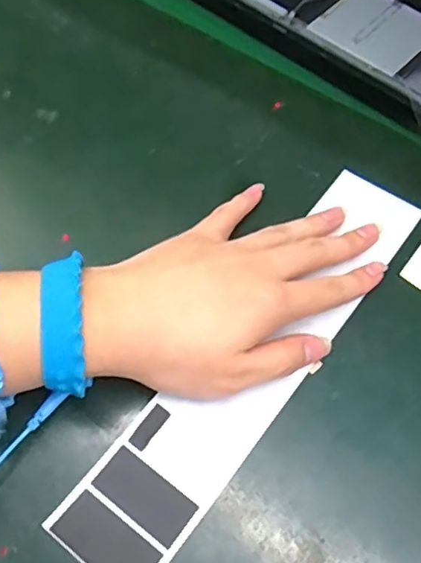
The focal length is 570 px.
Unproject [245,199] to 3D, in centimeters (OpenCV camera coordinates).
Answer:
(2.2, -5.0, 34.8)

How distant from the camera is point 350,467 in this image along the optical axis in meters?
0.28

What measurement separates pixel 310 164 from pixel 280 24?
0.377 feet

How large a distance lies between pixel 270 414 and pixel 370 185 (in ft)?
0.53

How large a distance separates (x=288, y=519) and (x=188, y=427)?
6.7 centimetres

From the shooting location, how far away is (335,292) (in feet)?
0.99

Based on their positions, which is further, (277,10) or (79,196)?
(277,10)

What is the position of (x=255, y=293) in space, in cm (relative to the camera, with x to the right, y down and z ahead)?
(2.2, 0.6, 28.2)

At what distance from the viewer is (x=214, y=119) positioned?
38.9cm

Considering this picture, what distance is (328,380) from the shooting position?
0.30 m

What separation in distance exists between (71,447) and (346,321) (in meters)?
0.16

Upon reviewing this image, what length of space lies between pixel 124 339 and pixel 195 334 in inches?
1.29

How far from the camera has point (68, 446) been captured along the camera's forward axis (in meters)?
0.29

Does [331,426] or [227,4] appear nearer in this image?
[331,426]

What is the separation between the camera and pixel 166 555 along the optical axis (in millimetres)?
262

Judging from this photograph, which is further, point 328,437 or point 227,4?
point 227,4

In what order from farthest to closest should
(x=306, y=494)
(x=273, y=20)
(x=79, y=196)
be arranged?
(x=273, y=20) > (x=79, y=196) > (x=306, y=494)

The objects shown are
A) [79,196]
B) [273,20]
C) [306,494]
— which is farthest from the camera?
[273,20]

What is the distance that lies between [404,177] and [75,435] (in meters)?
0.25

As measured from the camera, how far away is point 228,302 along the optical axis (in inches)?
10.82

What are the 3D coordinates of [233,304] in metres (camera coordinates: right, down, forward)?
(0.011, 0.012, 0.275)

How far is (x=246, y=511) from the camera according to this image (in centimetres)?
27.2

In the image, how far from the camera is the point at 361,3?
422 mm
